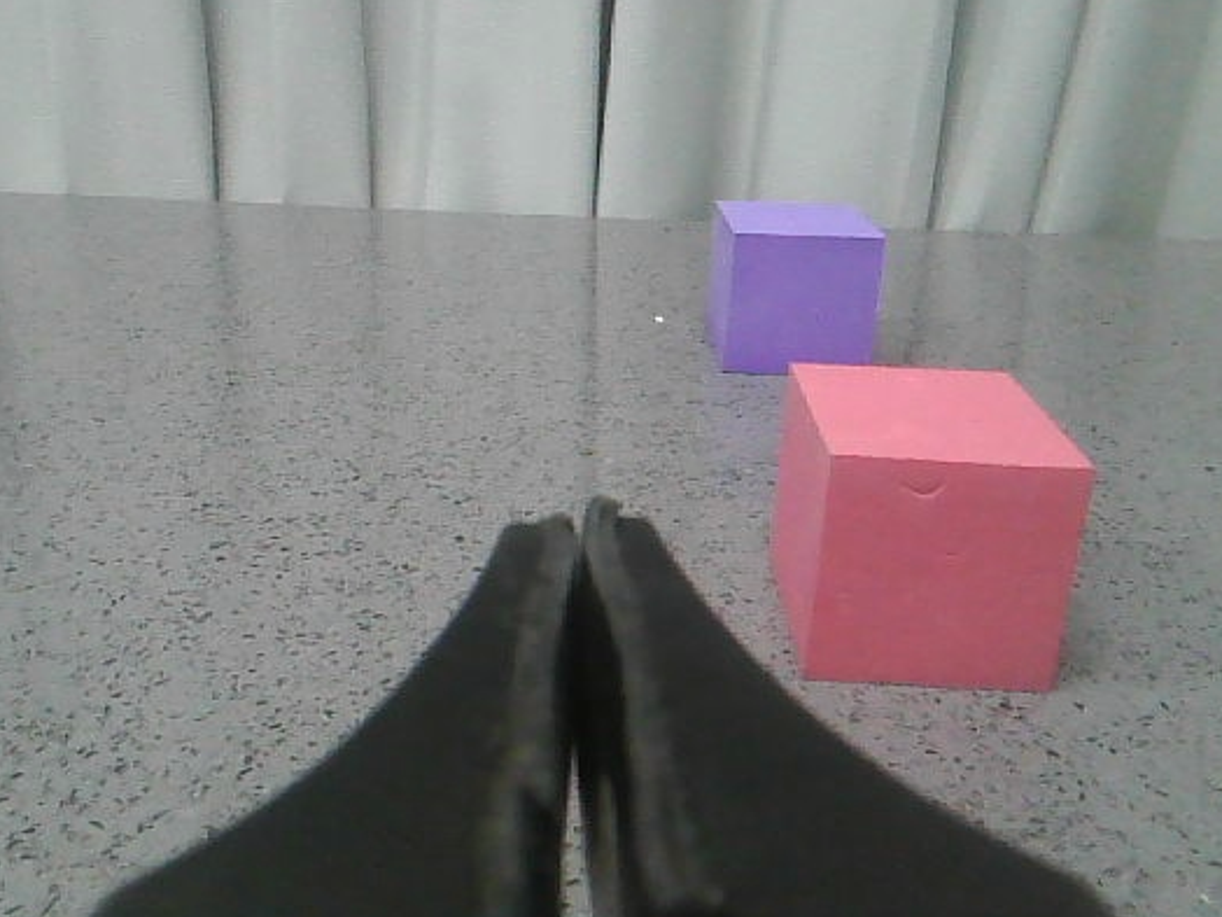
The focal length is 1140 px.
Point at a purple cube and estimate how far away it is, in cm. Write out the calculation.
Pixel: (798, 267)
Edge pixels: (712, 285), (878, 291)
Apparent size = √((878 − 712)² + (291 − 285)²) = 166 px
Physical size ≈ 6.8 cm
Distance = focal length × physical size ÷ apparent size = 1140 × 6.8 ÷ 166 = 46.7 cm
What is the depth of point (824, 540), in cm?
26.7
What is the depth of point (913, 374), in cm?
30.8
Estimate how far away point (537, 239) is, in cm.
67.2
